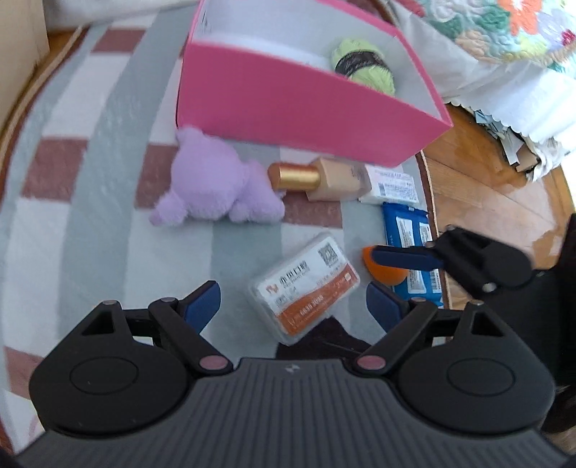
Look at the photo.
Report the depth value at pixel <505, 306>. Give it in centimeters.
13.6 cm
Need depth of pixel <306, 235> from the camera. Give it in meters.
0.254 m
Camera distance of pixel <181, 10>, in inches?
11.1 in
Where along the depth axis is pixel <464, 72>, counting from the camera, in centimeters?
35.3 cm
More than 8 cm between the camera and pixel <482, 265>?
yes
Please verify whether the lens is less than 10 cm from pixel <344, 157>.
no
